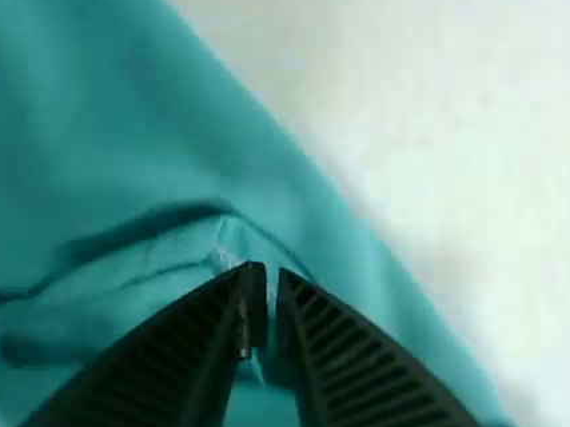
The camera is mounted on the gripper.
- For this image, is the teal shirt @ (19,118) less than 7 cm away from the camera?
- No.
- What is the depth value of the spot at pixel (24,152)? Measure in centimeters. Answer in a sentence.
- The spot at pixel (24,152) appears at a camera distance of 14.5 cm.
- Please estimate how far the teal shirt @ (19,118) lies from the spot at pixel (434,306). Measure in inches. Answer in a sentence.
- The vector from the teal shirt @ (19,118) to the spot at pixel (434,306) has a length of 4.7 in.
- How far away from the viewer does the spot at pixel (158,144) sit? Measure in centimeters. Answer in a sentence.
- In camera coordinates, the spot at pixel (158,144) has a depth of 14.7 cm.
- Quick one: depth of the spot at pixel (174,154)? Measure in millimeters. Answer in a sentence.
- Seen from the camera, the spot at pixel (174,154) lies at a depth of 148 mm.
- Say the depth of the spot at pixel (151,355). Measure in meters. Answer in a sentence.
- The estimated depth of the spot at pixel (151,355) from the camera is 0.102 m.
